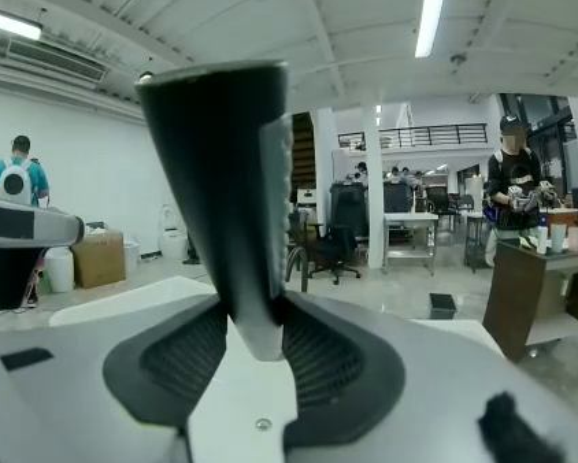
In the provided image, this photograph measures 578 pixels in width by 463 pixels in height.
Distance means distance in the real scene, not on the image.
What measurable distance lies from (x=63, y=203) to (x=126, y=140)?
1.57m

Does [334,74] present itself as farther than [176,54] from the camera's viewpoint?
Yes

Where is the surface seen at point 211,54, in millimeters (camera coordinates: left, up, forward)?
(923, 2237, 1909)

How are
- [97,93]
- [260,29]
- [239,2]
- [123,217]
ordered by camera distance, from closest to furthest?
[239,2]
[260,29]
[97,93]
[123,217]

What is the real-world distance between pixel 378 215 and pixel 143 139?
14.341 feet

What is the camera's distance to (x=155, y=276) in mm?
2668

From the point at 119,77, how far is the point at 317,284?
415.2 cm

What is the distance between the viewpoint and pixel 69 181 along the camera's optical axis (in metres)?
2.01

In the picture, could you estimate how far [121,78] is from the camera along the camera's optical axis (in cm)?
194.9

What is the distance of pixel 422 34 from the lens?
1.33m

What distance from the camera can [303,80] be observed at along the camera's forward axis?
9.066 feet

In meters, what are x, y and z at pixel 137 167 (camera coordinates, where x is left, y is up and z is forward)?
(2.776, 1.100, 3.062)

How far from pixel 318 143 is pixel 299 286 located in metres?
2.59

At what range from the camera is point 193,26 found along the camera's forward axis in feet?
4.54

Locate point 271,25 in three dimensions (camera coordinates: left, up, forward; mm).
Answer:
(95, 2194, 1568)

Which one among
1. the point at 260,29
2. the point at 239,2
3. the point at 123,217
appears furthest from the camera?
the point at 123,217

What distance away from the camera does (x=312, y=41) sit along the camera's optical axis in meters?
1.89

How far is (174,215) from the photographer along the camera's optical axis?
3789 millimetres

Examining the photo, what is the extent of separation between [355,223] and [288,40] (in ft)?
8.62

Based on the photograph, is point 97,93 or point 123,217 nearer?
point 97,93

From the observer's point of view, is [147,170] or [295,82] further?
[147,170]

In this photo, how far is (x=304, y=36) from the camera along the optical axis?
5.843ft

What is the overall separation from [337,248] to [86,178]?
12.844 feet
